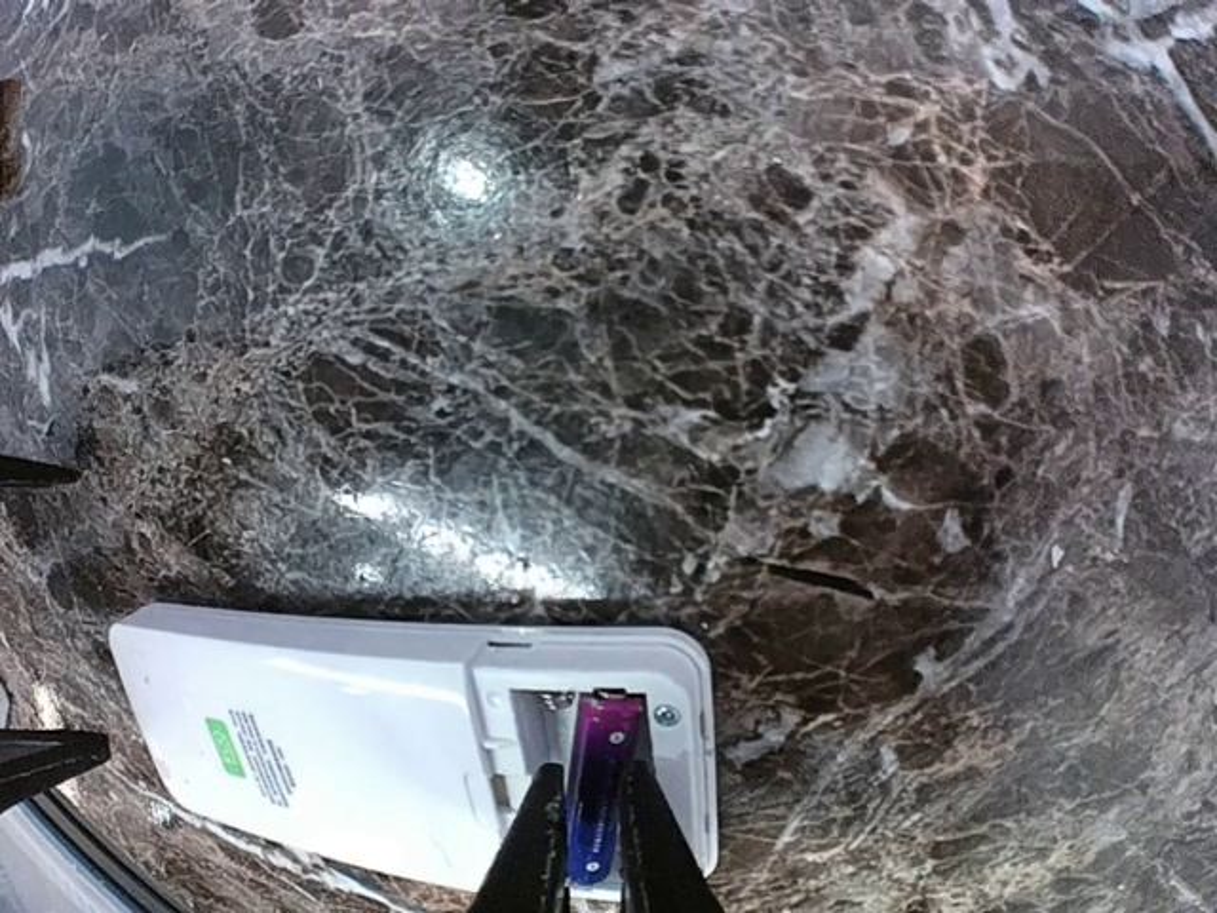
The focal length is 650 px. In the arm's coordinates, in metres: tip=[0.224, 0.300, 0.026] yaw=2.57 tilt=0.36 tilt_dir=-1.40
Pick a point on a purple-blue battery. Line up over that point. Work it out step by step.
Purple-blue battery: at (611, 721)
Where the gripper would land: (596, 780)
Offset right in the image: about 0.002 m
Offset up in the image: about 0.011 m
Image right, in the arm's axes = (cos(yaw), sin(yaw)) = (cos(2.57), sin(2.57)) = (-0.841, 0.541)
Image up, in the arm's axes = (-sin(yaw), cos(yaw)) = (-0.541, -0.841)
Move = offset right * image right + offset up * image up = 0.002 * (-0.841, 0.541) + 0.011 * (-0.541, -0.841) = (-0.008, -0.008) m
New position = tip + move = (0.224, 0.300) + (-0.008, -0.008) = (0.216, 0.292) m
Distance to move = sqrt((-0.008)^2 + (-0.008)^2) = 0.011 m
Lined up before the move (within 0.02 m)? 0.011 < 0.02, so yes
